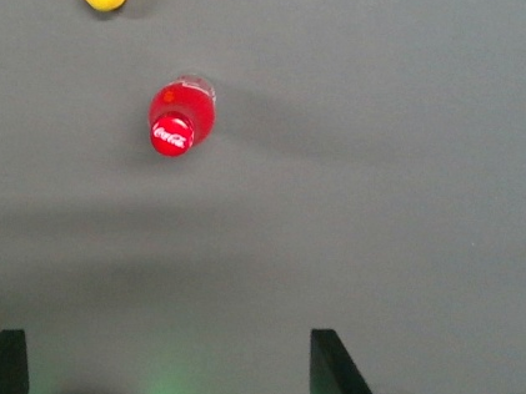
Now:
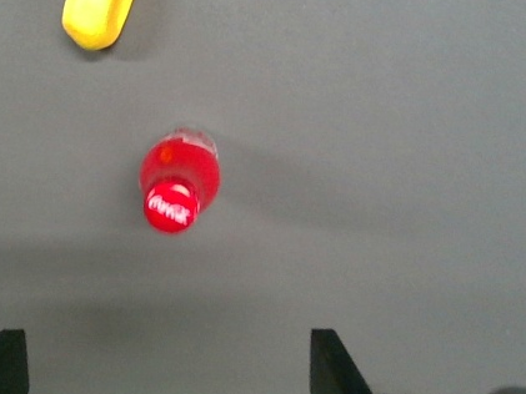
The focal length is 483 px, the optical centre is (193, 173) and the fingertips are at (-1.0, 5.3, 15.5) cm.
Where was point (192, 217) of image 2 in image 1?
[188, 143]
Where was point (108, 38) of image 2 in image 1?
out of view
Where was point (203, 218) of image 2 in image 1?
[203, 153]
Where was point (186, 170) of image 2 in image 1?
[185, 107]
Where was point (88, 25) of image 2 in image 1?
out of view
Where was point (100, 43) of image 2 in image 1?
[111, 4]
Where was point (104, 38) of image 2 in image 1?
out of view
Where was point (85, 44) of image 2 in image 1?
[98, 6]
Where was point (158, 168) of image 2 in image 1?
[161, 107]
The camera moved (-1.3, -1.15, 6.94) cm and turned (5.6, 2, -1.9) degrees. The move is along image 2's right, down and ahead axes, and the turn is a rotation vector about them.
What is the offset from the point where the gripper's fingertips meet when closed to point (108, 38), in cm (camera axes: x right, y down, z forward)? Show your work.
Match in image 1: out of view, so can't triangulate
Estimated depth ≈ 36.3 cm
Right of the camera ≈ -6.4 cm
Down from the camera ≈ -10.3 cm
Offset = (right, down, depth) - fingertips = (-6.4, -10.3, 36.3) - (-1.0, 5.3, 15.5) = (-5.4, -15.6, 20.8) cm
Between the fingers? no
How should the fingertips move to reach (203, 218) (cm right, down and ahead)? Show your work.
Match in image 1: (203, 153)
Lens distortion: small
With the camera's turn undone = (203, 153) rotated by (-5.6, -2, 1.9) degrees = (186, 200)
Shift in y = 200 - 218 = -18 px
Pixels from centre = 200 - 173 = 27 px
Depth = (focal length × move down - pixels from centre × move ahead) / shift = (483 × (-1.15) - 27 × 6.94) / (-18) = (-555.45 - 187.38) / (-18) = -742.83 / (-18) = 41.3 cm
Right of the camera = (x - centre x) × depth / focal length = (203 - 193) × 41.3 / 483 = 0.9 cm
Down from the camera = (y - centre y) × depth / focal length = (218 - 173) × 41.3 / 483 = 3.8 cm
Offset = (right, down, depth) - fingertips = (0.9, 3.8, 41.3) - (-1.0, 5.3, 15.5) = (1.9, -1.5, 25.8) cm
Between the fingers? no
